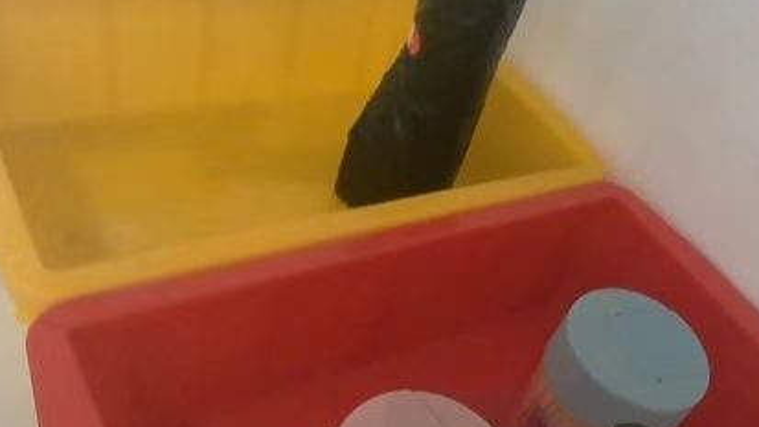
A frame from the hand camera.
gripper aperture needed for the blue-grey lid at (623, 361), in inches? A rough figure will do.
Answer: 2 in
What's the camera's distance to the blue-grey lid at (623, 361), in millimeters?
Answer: 221 mm
